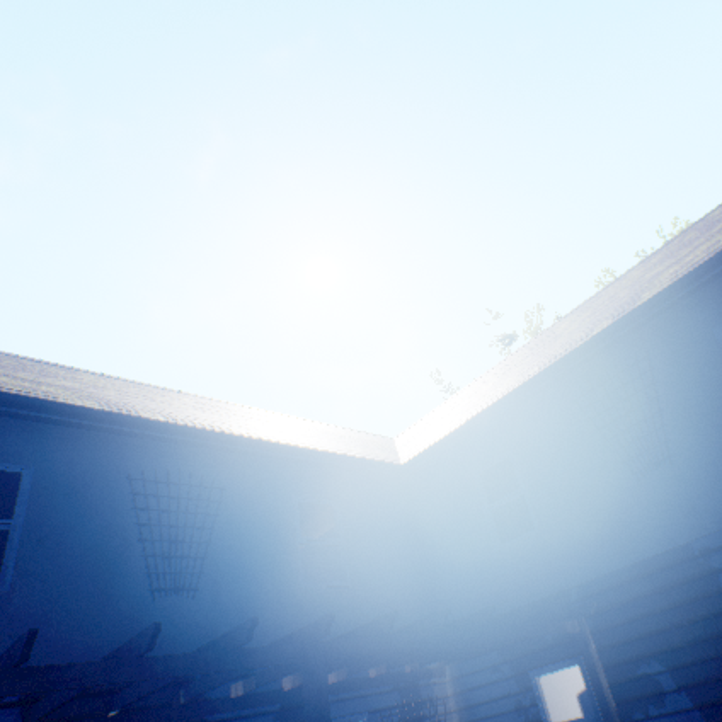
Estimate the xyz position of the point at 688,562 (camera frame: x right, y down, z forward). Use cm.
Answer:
(455, 280, 706)

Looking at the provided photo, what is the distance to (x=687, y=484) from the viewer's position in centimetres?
732

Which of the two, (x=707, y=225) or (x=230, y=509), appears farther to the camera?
(x=707, y=225)

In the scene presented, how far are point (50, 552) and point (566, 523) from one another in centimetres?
742

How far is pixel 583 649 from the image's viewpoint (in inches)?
305

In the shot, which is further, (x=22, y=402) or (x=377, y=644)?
(x=22, y=402)

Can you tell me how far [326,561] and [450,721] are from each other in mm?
5006

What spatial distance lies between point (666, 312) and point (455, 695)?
7577 mm

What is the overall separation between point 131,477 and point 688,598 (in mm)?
8117

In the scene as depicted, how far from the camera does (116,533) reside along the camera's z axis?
26.2 feet

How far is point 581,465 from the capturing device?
873cm

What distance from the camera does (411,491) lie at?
38.8ft

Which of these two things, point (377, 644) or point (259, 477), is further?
point (259, 477)

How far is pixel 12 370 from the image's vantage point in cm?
1079

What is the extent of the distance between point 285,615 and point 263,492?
2034mm

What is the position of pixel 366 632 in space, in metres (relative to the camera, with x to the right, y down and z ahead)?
(0.09, 2.93, 5.88)

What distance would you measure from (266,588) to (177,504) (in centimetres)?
190

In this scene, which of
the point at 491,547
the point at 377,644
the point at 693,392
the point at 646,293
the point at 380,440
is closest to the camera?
the point at 377,644

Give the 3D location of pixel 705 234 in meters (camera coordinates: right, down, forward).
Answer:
(6.89, -2.52, 10.14)

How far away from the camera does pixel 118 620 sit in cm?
741

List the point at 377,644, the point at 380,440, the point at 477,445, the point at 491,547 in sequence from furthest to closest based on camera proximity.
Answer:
the point at 380,440
the point at 477,445
the point at 491,547
the point at 377,644

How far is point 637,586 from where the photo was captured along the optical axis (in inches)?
296

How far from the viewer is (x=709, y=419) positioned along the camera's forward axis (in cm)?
730
